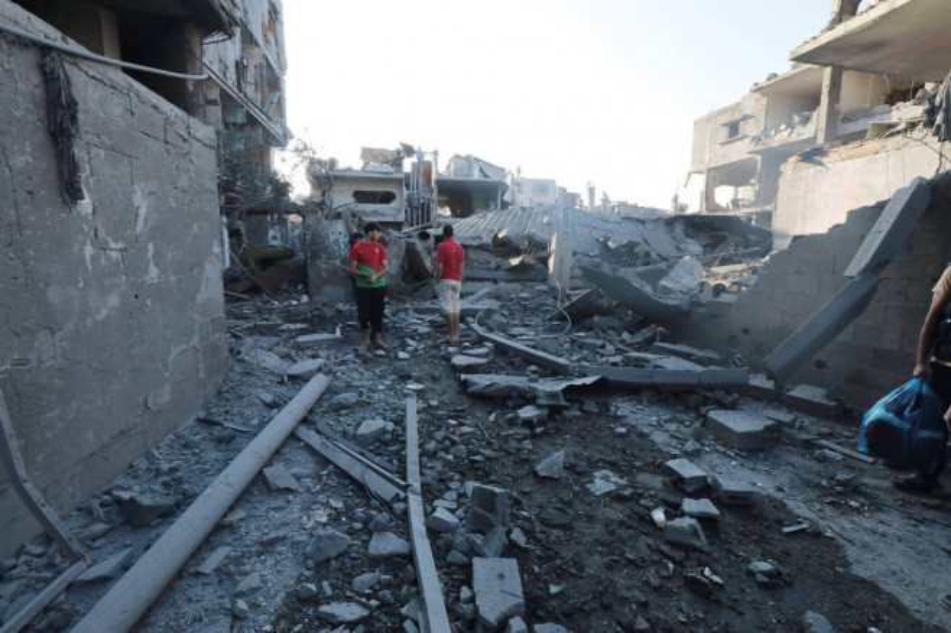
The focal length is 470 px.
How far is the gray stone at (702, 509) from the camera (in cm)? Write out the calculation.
Endpoints: (680, 508), (719, 511)
Physical size ≈ 25.6 cm
Apparent size = √((719 − 680)² + (511 − 508)²) = 39 px
Depth = focal length × physical size / apparent size = 470 × 25.6 / 39 = 308.5 cm
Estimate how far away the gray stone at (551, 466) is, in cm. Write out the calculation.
Endpoints: (533, 468), (564, 468)
Physical size ≈ 23.3 cm
Apparent size = 564 − 533 = 31 px
Depth = focal length × physical size / apparent size = 470 × 23.3 / 31 = 353.3 cm
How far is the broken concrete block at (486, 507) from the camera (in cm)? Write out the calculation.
Endpoints: (485, 484), (485, 532)
Physical size ≈ 29.0 cm
Apparent size = 532 − 484 = 48 px
Depth = focal length × physical size / apparent size = 470 × 29.0 / 48 = 284.0 cm
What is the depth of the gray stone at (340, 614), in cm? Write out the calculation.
Endpoints: (316, 612), (370, 612)
Physical size ≈ 24.7 cm
Apparent size = 370 − 316 = 54 px
Depth = focal length × physical size / apparent size = 470 × 24.7 / 54 = 215.0 cm
